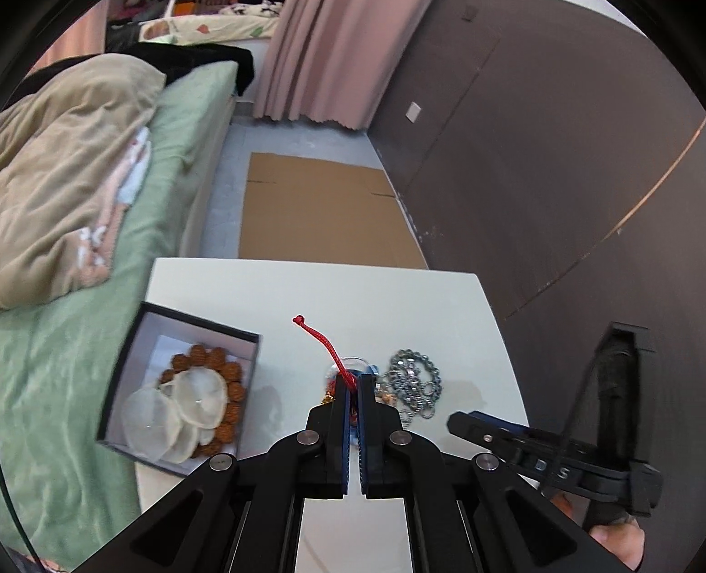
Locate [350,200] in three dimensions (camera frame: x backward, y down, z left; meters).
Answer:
(-1.138, -0.360, 0.009)

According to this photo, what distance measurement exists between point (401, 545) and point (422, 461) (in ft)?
0.72

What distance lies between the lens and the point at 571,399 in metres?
0.47

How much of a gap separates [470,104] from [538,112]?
0.31 meters

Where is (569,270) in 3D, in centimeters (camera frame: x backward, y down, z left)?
(-52.3, -5.1, -51.6)

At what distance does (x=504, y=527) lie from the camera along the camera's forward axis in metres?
0.03

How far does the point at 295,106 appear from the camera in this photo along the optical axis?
126.9cm

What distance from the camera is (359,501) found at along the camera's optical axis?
18.9cm

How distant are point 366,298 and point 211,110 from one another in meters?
0.66

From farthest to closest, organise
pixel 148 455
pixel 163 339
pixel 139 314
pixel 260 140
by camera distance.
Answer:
pixel 260 140
pixel 163 339
pixel 139 314
pixel 148 455

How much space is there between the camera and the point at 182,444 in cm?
15.2

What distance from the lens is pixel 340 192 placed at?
114.7 cm

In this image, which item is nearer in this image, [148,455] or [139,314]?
[148,455]

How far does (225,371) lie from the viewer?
20.4 cm

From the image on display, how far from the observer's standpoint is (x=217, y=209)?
2.924 ft

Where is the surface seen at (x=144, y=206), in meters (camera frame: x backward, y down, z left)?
(-0.296, -0.117, 0.285)

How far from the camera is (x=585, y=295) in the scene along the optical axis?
47.7 centimetres

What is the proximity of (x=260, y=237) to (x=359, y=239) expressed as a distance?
358mm

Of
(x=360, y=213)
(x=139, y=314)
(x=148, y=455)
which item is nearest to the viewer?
(x=148, y=455)

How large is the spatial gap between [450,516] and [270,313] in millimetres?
250

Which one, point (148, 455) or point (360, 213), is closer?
point (148, 455)

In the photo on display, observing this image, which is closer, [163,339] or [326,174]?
[163,339]

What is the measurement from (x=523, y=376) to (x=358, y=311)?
1.950ft
